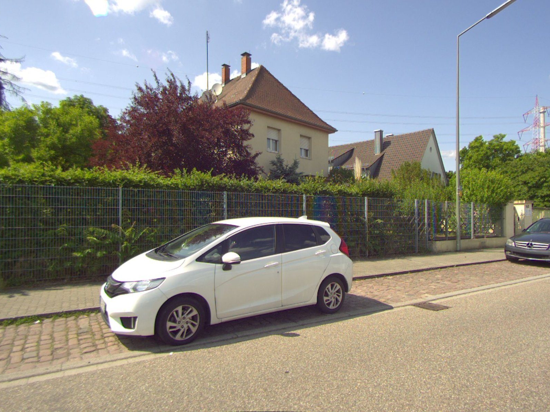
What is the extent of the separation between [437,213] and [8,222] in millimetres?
13761

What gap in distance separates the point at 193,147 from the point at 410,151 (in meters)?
26.0

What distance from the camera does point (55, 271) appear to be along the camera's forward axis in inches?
273

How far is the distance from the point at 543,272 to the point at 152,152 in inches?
530

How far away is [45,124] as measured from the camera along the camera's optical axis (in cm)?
1959

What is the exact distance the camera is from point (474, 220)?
17123 millimetres

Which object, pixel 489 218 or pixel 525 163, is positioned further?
pixel 525 163

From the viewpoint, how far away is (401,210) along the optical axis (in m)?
13.4

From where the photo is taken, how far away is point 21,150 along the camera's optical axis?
17.8 metres

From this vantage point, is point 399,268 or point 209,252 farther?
point 399,268

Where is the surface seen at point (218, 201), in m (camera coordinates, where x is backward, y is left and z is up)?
(-9.05, 1.53, 0.11)

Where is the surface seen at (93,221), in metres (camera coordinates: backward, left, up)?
(-7.68, 4.17, -0.34)

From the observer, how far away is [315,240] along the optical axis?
18.2ft

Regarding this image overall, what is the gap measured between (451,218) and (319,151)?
9.88 m

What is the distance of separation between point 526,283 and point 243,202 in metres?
7.22

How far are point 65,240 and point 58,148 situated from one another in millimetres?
14385

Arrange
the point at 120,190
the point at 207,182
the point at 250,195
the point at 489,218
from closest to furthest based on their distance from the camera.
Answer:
the point at 120,190 < the point at 207,182 < the point at 250,195 < the point at 489,218

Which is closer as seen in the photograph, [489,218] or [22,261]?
[22,261]

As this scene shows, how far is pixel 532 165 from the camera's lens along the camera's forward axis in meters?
23.7

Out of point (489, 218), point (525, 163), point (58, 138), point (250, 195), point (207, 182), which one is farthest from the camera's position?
point (525, 163)

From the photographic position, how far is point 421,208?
13.2 m

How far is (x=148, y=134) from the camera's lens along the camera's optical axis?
40.3 feet

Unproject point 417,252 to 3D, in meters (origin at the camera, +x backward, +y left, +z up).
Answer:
(-12.13, -5.05, -1.58)
